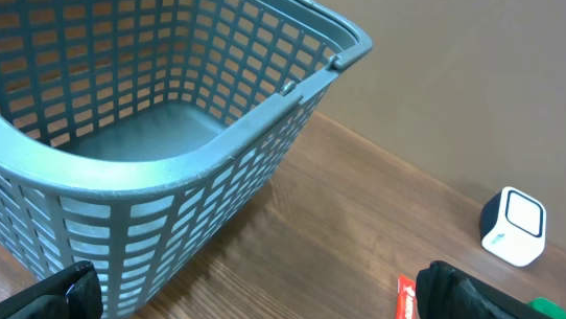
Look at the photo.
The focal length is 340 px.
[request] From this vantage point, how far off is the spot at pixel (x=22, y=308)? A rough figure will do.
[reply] Roughly 6 centimeters
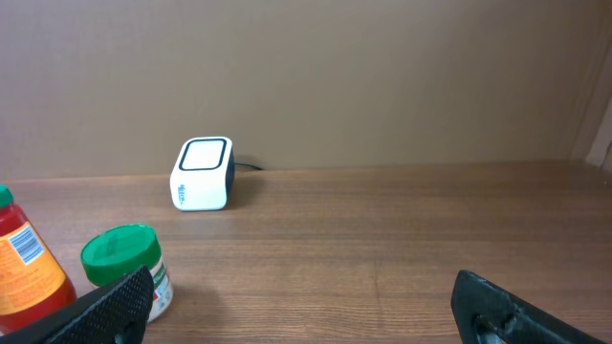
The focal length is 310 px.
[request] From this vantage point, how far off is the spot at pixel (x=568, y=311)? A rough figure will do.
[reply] Roughly 30 centimeters
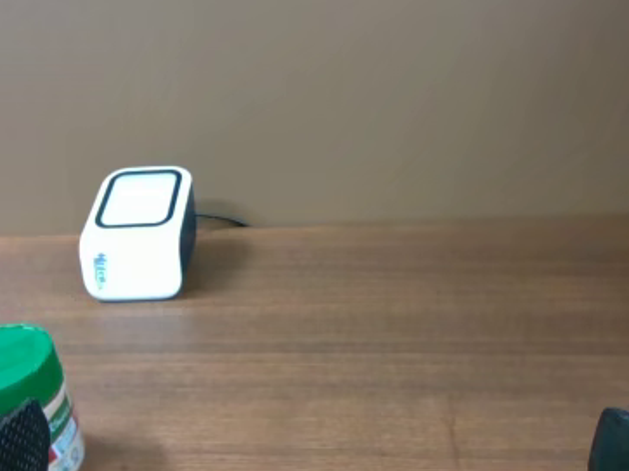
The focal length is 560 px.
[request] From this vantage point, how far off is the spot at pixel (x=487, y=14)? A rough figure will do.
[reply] Roughly 54 centimeters
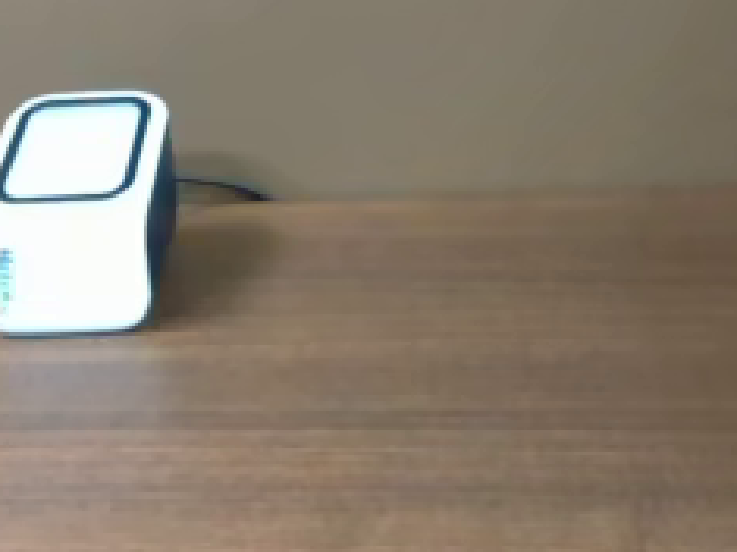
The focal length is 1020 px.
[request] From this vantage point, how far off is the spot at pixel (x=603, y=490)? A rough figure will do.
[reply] Roughly 39 centimeters
